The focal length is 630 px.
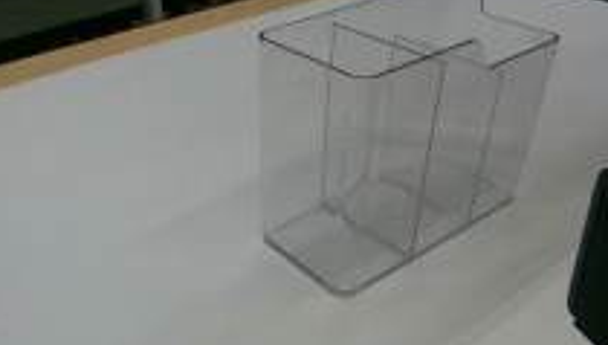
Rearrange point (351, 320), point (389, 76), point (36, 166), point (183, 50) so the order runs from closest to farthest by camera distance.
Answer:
point (389, 76)
point (351, 320)
point (36, 166)
point (183, 50)

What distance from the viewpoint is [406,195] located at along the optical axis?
270 mm

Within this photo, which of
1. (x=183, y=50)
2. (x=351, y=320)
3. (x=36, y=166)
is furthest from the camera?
(x=183, y=50)

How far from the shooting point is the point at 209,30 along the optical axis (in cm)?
56.4

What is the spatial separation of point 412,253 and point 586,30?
13.97 inches

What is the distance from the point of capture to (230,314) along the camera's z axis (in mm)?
267

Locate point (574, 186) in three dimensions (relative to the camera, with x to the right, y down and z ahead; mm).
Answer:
(144, 9, 357)

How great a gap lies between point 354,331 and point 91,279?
0.124m

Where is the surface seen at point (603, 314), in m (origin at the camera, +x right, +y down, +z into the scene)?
(0.041, 0.020, 0.091)

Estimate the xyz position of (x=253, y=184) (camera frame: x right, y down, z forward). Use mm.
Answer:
(-29, 7, 355)

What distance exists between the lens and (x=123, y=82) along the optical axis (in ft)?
1.541

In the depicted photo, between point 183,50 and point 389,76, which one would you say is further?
point 183,50

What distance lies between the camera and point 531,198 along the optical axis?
34.8cm

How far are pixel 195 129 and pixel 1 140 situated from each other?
0.420 ft

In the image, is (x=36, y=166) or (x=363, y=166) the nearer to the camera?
(x=363, y=166)

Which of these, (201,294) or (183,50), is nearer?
(201,294)

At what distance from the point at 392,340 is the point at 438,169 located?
0.075m

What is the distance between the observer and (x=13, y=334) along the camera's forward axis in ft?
0.828

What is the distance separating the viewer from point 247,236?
0.315 meters

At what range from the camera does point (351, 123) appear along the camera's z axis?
23.3 cm

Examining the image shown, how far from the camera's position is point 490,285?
28.7 cm

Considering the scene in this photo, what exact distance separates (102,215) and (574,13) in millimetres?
469

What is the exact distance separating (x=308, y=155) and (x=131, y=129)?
0.191 metres
